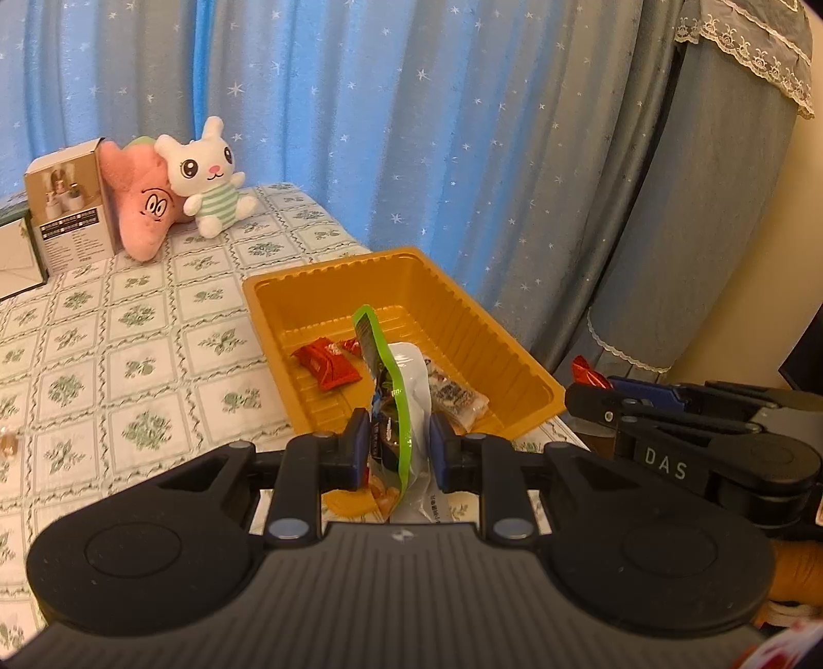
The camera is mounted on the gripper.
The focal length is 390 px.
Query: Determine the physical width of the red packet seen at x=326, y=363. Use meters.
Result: 0.054 meters
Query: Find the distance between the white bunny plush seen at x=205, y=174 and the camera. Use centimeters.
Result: 49.4 centimeters
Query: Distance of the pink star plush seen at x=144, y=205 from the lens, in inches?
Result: 18.8 inches
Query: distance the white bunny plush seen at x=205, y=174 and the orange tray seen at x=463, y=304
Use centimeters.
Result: 42.6 centimeters
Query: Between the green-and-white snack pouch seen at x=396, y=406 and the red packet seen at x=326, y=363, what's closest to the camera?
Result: the green-and-white snack pouch
